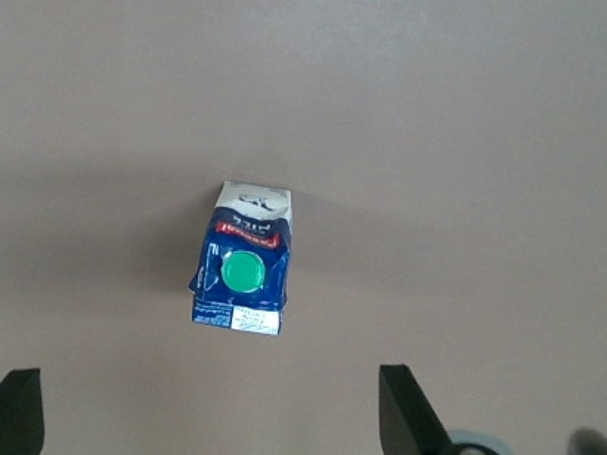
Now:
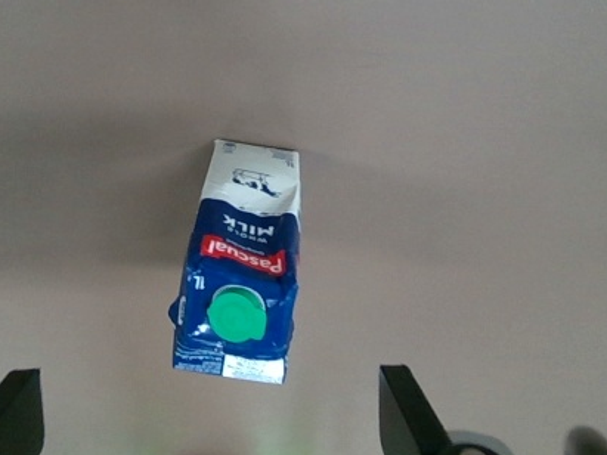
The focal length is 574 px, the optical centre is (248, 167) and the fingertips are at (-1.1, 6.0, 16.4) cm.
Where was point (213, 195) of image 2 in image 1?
[224, 205]
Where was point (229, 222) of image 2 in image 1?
[237, 219]
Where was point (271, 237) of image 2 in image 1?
[268, 230]
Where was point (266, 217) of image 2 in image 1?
[265, 220]
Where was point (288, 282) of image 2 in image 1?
[282, 251]
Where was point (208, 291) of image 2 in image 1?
[222, 255]
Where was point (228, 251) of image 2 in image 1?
[236, 231]
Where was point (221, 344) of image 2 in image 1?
[231, 298]
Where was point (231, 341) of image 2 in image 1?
[238, 292]
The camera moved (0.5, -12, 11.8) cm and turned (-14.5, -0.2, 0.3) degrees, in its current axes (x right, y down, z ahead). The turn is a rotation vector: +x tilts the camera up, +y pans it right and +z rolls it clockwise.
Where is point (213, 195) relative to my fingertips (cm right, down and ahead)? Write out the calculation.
Match in image 1: (224, 205)
Lens distortion: small
Corrected for the turn = (224, 205) rotated by (14.5, 0.2, -0.3) degrees = (225, 59)
Disparity in y = 59 - 195 = -136 px
Pixels from centre = 59 - 167 = -108 px
Depth = (focal length * move down - pixels from centre * move ahead) / disparity = (574 * (-12) - (-108) * 11.8) / (-136) = (-6888 - (-1274.4)) / (-136) = -5613.6 / (-136) = 41.3 cm
Right of the camera = (x - centre x) * depth / focal length = (213 - 248) * 41.3 / 574 = -2.5 cm
Down from the camera = (y - centre y) * depth / focal length = (195 - 167) * 41.3 / 574 = 2.0 cm
Offset = (right, down, depth) - fingertips = (-2.5, 2.0, 41.3) - (-1.1, 6.0, 16.4) = (-1.4, -4.0, 24.9) cm
Is that point where the fingertips would close? no
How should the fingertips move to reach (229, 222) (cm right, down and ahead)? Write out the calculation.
Match in image 1: (237, 219)
Lens distortion: small
Corrected for the turn = (237, 219) rotated by (14.5, 0.2, -0.3) degrees = (239, 73)
Disparity in y = 73 - 222 = -149 px
Pixels from centre = 73 - 167 = -94 px
Depth = (focal length * move down - pixels from centre * move ahead) / disparity = (574 * (-12) - (-94) * 11.8) / (-149) = (-6888 - (-1109.2)) / (-149) = -5778.8 / (-149) = 38.8 cm
Right of the camera = (x - centre x) * depth / focal length = (229 - 248) * 38.8 / 574 = -1.3 cm
Down from the camera = (y - centre y) * depth / focal length = (222 - 167) * 38.8 / 574 = 3.7 cm
Offset = (right, down, depth) - fingertips = (-1.3, 3.7, 38.8) - (-1.1, 6.0, 16.4) = (-0.2, -2.3, 22.4) cm
Is that point where the fingertips would close? no
